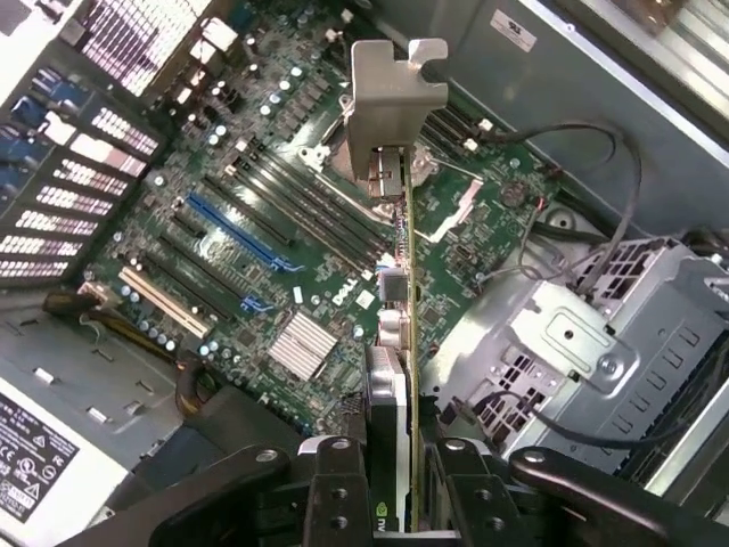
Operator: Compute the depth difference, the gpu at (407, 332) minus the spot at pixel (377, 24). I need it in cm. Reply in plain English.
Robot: Looks like -22.4 centimetres.
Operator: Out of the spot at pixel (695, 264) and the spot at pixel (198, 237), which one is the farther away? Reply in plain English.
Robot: It would be the spot at pixel (198, 237).
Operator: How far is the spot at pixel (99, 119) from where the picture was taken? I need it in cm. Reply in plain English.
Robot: Somewhere near 28.6 centimetres.
